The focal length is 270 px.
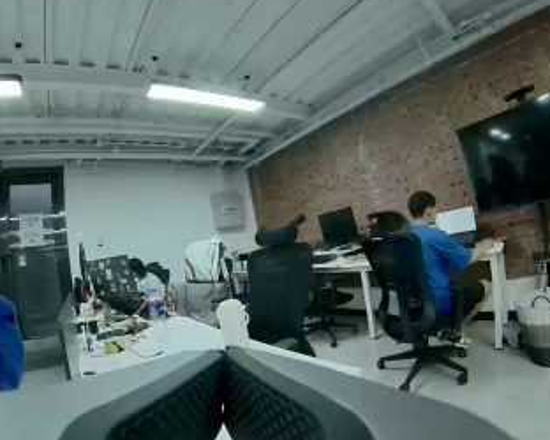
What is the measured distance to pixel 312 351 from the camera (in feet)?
3.89

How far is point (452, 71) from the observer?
7.423ft

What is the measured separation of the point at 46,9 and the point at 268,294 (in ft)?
7.63

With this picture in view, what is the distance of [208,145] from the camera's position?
3.83m

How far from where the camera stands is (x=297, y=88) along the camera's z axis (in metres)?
3.09

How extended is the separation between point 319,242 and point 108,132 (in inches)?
116.49

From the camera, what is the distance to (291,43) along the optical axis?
2259mm

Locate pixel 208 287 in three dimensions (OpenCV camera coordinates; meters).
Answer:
(-0.570, 0.601, 2.260)

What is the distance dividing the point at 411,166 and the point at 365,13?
5.031 ft

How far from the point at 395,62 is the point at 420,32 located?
40.8cm

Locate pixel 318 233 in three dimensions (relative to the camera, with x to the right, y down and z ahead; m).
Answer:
(0.580, 0.175, 3.621)

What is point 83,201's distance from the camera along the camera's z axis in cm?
302.8

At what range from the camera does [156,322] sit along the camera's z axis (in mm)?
956

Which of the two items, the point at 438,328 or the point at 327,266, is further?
the point at 327,266

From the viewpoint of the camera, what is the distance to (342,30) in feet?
7.21

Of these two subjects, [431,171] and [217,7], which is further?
[431,171]

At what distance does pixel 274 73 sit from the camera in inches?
105.17

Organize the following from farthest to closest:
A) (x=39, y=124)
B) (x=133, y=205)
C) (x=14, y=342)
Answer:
1. (x=133, y=205)
2. (x=39, y=124)
3. (x=14, y=342)

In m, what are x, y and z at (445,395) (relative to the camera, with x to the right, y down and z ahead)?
(1.073, 1.044, 1.378)

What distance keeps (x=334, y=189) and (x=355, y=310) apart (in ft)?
5.05

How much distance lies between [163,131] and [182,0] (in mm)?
1734

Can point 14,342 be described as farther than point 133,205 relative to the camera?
No

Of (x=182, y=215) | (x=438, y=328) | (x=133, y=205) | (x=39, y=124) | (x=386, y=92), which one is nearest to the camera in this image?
(x=438, y=328)
